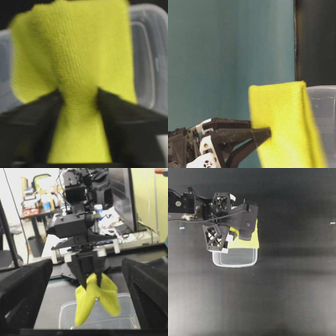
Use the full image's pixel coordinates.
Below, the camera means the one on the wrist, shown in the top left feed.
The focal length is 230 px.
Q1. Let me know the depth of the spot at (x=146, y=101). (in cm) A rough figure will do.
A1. That's 31 centimetres.

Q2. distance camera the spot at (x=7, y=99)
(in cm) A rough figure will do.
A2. Close to 30 centimetres.

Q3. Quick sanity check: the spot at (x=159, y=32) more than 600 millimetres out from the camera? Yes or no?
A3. No.

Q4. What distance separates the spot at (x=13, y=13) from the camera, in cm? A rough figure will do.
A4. Somewhere near 29 centimetres.

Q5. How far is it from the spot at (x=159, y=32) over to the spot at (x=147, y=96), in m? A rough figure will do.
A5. Just about 0.08 metres.

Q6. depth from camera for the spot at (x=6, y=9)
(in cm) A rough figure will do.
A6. Estimated at 29 centimetres.

